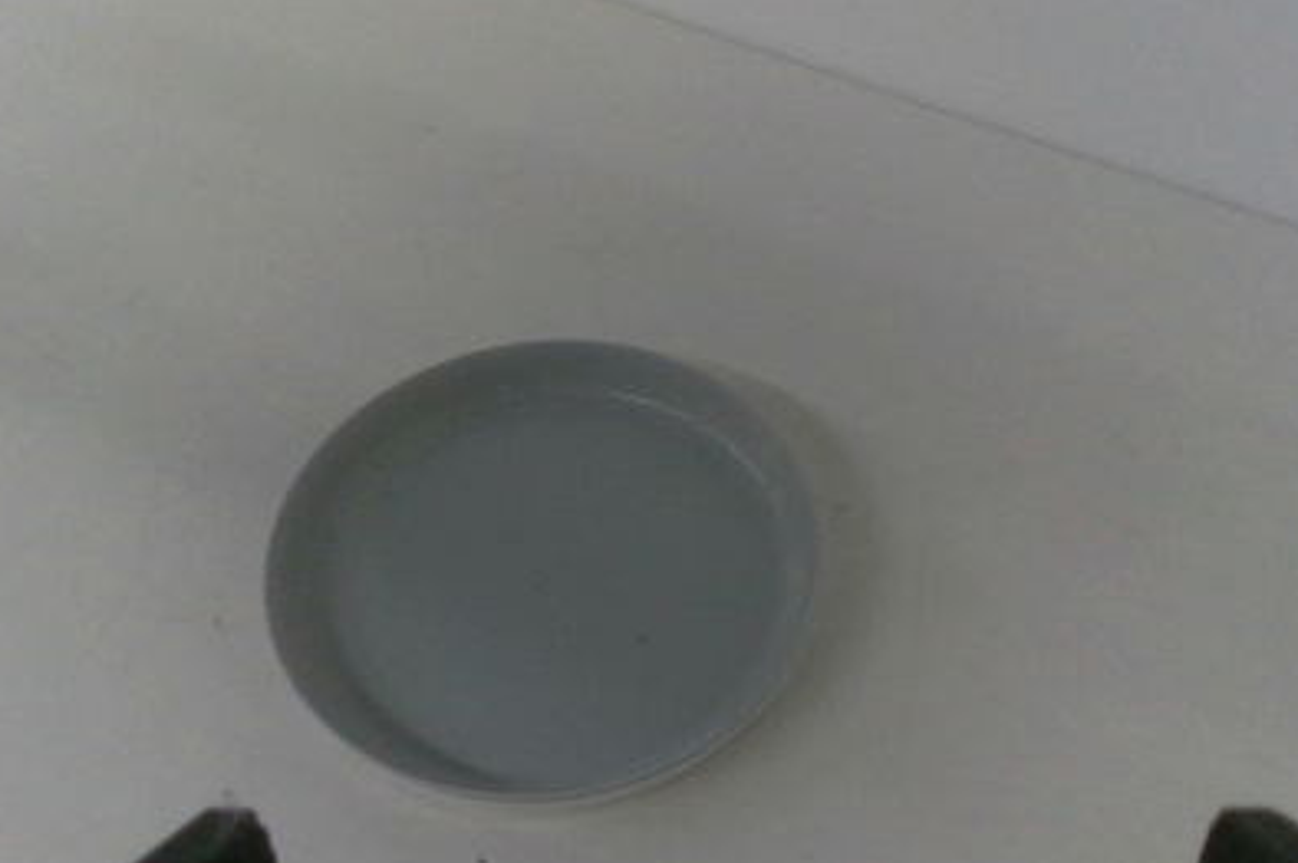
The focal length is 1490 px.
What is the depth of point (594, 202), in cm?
62.0
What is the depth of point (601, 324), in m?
0.58
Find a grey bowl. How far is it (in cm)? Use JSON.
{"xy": [548, 561], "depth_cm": 51.1}
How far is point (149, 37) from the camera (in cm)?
70.1
